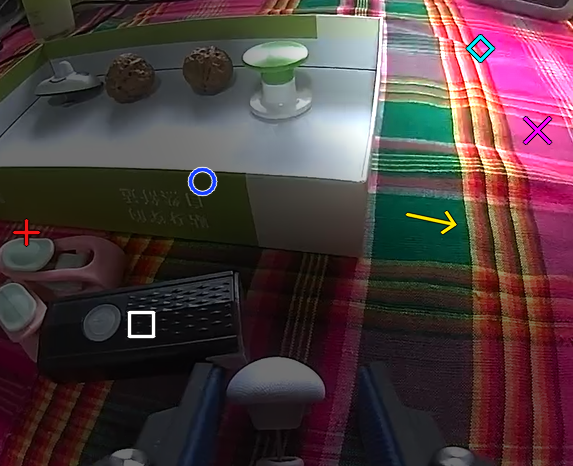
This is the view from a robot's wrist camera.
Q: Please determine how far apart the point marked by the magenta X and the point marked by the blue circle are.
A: 6.9 inches.
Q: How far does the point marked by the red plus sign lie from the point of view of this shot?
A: 7.3 inches.
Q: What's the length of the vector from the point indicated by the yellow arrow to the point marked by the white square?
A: 4.7 inches.
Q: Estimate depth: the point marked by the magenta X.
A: 8.1 inches.
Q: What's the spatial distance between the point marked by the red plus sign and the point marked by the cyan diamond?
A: 11.9 inches.
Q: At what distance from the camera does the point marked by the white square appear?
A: 4.8 inches.
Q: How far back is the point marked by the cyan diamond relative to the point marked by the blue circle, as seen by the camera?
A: 5.1 inches.
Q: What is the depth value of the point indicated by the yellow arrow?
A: 6.5 inches.
